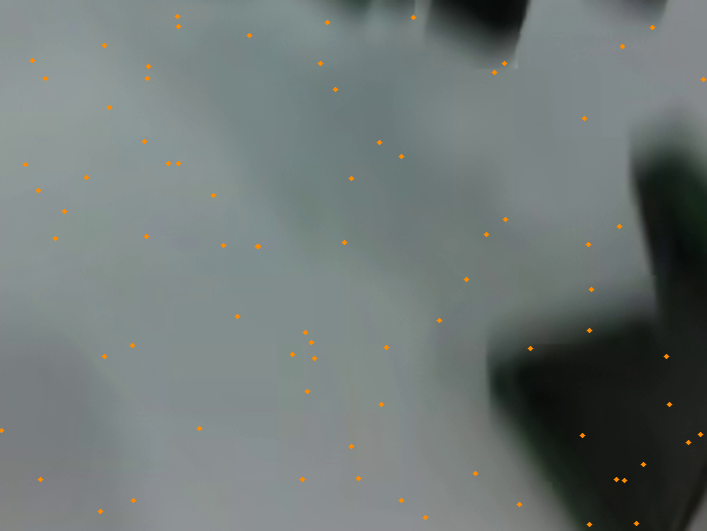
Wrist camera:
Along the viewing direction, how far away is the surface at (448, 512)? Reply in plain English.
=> I'd estimate 37.3cm.
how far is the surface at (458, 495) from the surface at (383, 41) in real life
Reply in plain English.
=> approx 19.8cm
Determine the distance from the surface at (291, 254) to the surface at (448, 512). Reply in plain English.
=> It's about 10.5cm.
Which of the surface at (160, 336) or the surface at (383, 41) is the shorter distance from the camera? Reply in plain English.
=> The closer one is the surface at (160, 336).
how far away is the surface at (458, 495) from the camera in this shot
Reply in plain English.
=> Close to 37.7cm.
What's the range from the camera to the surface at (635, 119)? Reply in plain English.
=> The camera is 47.0cm from the surface at (635, 119).
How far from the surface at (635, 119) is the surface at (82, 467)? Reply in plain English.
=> Roughly 22.8cm in a straight line.
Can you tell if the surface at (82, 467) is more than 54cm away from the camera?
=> no
